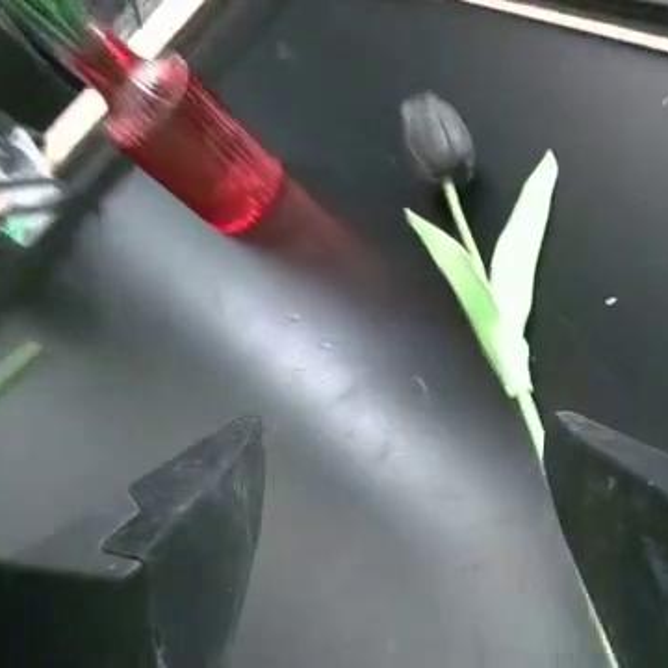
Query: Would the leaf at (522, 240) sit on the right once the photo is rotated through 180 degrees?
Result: No.
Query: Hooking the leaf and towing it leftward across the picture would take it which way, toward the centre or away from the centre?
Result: Toward the centre.
